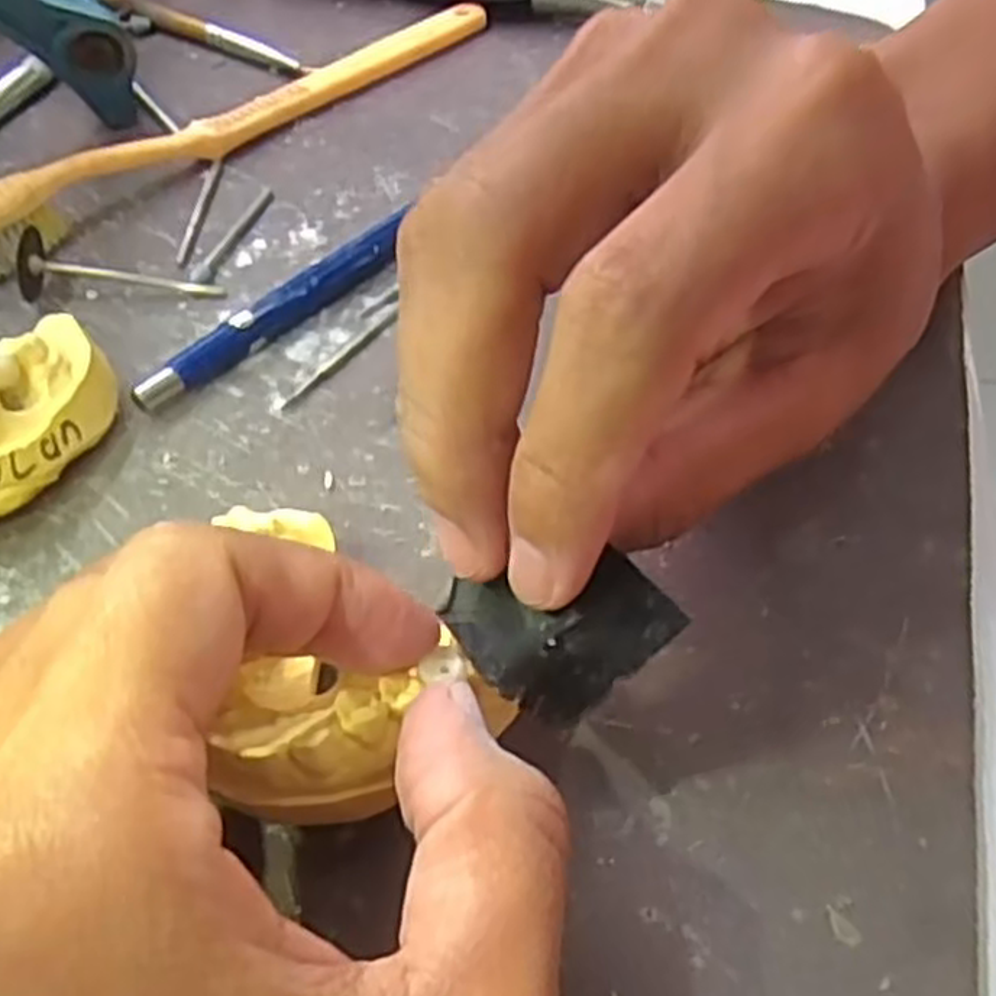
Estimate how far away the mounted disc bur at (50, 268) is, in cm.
24.6
